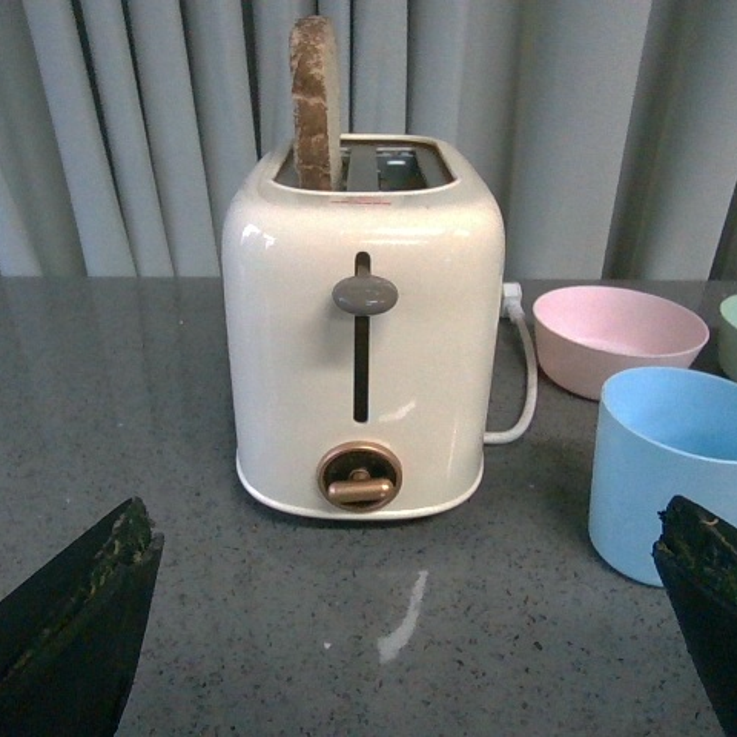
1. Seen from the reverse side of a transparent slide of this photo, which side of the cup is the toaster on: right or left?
right
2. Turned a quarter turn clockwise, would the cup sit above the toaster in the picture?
no
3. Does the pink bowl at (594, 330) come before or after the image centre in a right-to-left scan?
before
